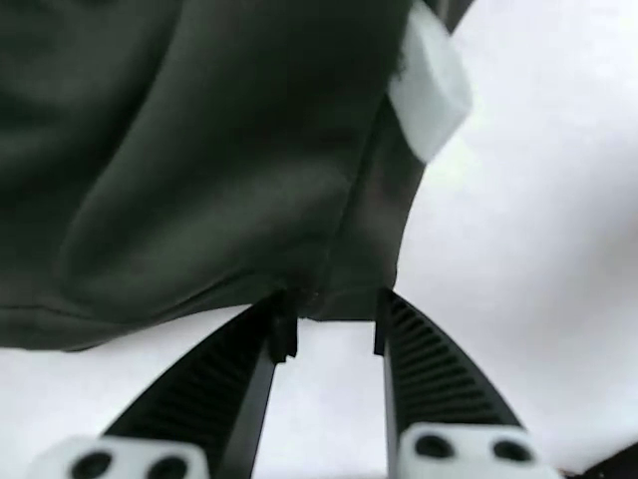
How far into the scene is pixel (x=535, y=426), counting from the camera? Roughly is fine. Answer: 17 cm
Checking: how far is pixel (x=616, y=99) from my camera right now? Roughly is fine. Answer: 12 cm
Does pixel (x=612, y=56) appear closer to the camera than pixel (x=627, y=458) in this picture? Answer: yep
Pixel (x=261, y=283) is how far from the camera? Roughly is fine. Answer: 14 cm
